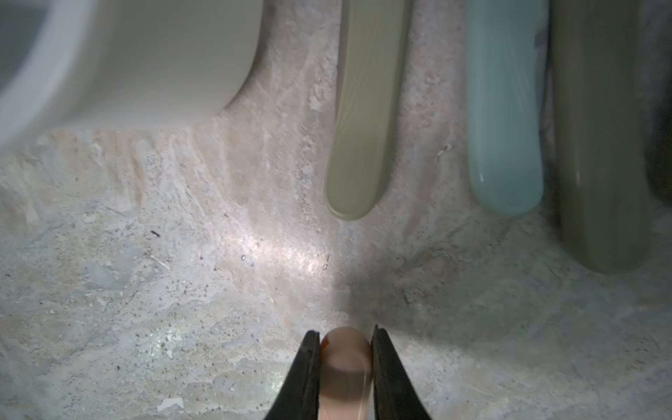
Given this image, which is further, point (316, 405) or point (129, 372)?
point (129, 372)

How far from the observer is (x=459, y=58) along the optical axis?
83 mm

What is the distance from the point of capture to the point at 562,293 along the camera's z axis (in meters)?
0.099

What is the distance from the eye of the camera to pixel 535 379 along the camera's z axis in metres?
0.110

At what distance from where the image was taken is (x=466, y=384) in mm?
115

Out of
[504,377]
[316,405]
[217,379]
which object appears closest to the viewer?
[316,405]

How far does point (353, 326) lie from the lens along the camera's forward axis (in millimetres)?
115

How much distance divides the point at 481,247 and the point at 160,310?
16.4cm

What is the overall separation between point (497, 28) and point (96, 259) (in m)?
0.204

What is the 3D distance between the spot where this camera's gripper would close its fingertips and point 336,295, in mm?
21

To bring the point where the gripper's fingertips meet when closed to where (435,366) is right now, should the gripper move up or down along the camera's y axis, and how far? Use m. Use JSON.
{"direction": "down", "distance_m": 0.021}

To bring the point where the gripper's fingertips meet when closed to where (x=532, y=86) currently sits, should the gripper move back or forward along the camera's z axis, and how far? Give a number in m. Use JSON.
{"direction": "back", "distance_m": 0.017}

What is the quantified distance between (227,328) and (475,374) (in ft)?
0.413

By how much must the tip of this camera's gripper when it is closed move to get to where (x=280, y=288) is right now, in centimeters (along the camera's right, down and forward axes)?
(-3.0, -1.4, 2.0)

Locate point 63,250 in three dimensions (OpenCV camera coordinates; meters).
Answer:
(-0.150, 0.022, 0.127)

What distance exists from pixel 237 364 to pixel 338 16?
0.531 feet

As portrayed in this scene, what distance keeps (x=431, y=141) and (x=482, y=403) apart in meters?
0.122

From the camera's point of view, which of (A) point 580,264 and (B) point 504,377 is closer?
(A) point 580,264

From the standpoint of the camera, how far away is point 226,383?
13.4 centimetres

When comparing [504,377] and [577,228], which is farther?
[504,377]

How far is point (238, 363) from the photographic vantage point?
13.0 cm

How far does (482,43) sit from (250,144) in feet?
0.300

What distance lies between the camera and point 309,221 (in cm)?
10.5

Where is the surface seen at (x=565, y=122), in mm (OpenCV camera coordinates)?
(77, -27, 80)

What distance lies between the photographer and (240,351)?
128 millimetres

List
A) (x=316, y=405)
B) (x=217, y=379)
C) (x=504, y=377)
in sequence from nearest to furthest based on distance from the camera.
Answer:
(x=316, y=405) → (x=504, y=377) → (x=217, y=379)

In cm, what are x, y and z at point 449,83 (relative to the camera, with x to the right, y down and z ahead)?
(3.9, -4.2, 8.5)
